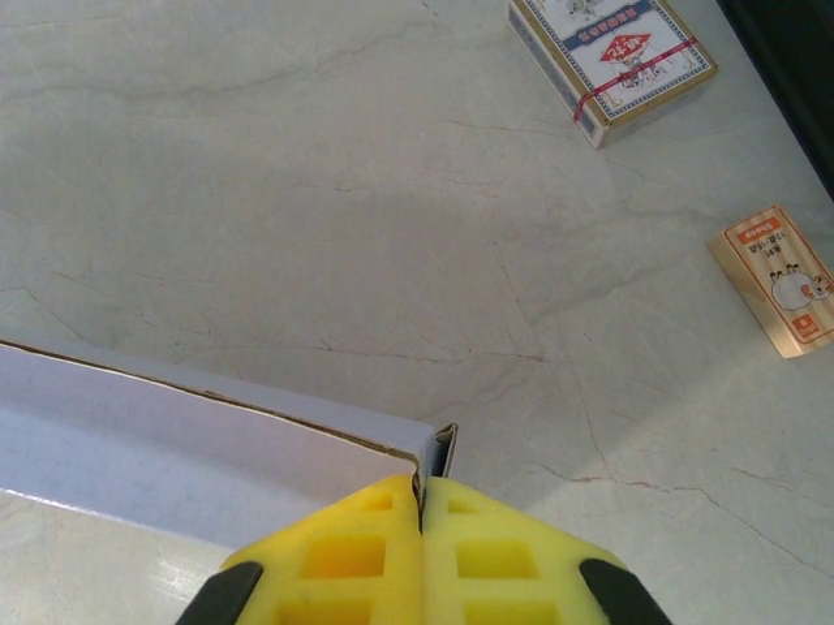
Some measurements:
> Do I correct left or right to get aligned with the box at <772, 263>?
right
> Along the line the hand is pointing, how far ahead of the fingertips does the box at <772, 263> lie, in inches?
5.2
